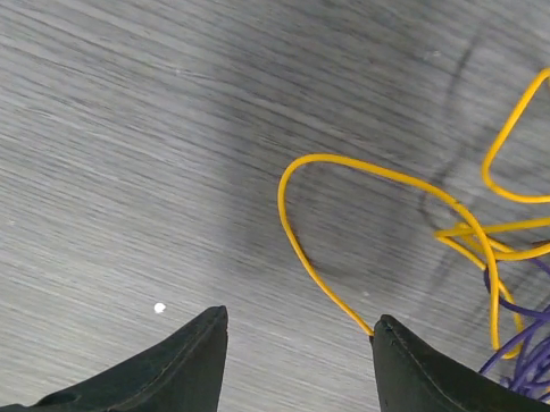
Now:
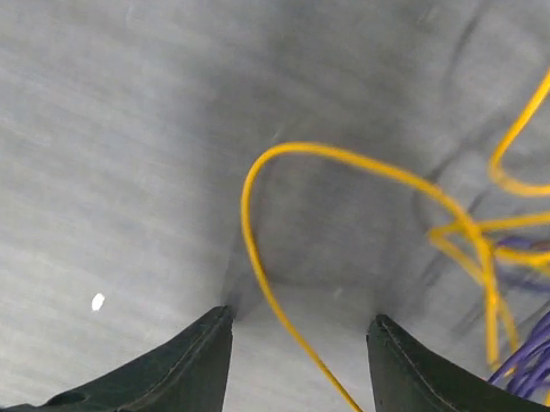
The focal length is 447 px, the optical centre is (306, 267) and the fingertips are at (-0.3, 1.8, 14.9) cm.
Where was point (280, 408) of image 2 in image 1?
[319, 395]
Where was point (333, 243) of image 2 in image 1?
[356, 242]
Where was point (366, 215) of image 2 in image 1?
[382, 215]
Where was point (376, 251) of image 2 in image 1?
[393, 249]
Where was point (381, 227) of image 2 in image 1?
[396, 226]
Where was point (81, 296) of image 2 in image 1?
[146, 301]
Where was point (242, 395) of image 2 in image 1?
[286, 385]
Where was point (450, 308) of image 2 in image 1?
[461, 300]
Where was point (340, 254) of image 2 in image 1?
[362, 252]
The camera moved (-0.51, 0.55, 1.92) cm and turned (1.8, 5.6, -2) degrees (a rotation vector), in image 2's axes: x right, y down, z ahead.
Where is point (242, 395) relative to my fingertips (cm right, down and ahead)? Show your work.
Match in image 1: (286, 385)
Lens distortion: small
With the camera's turn undone = (286, 385) rotated by (-1.8, -5.6, 2) degrees = (237, 400)
Parallax in x = 237 − 242 = -5 px, too small to triangulate
Depth ≈ 17.0 cm
Right of the camera = (x − centre x) × depth ÷ focal length = (242 − 306) × 17.0 ÷ 447 = -2.4 cm
Down from the camera = (y − centre y) × depth ÷ focal length = (395 − 267) × 17.0 ÷ 447 = 4.9 cm
From the fingertips = (right, down, depth) − fingertips = (-2.4, 4.9, 17.0) − (-0.3, 1.8, 14.9) = (-2.1, 3.1, 2.1) cm
Between the fingers? no
